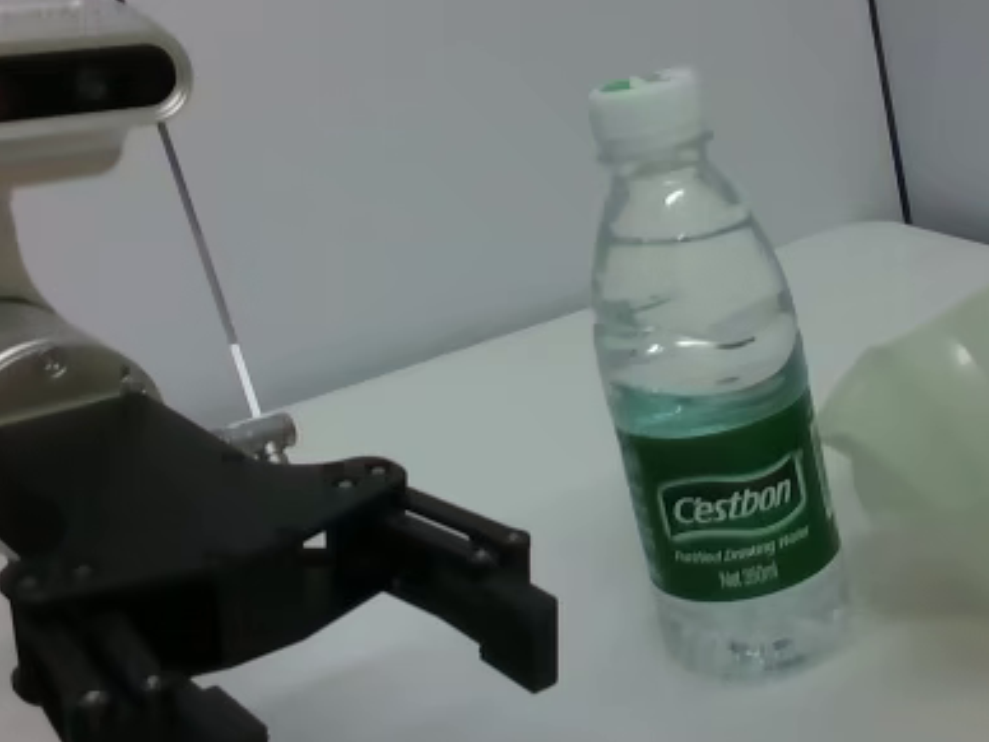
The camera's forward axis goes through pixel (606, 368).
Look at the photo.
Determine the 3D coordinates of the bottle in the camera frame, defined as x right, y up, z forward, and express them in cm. (2.6, 0.6, 42.8)
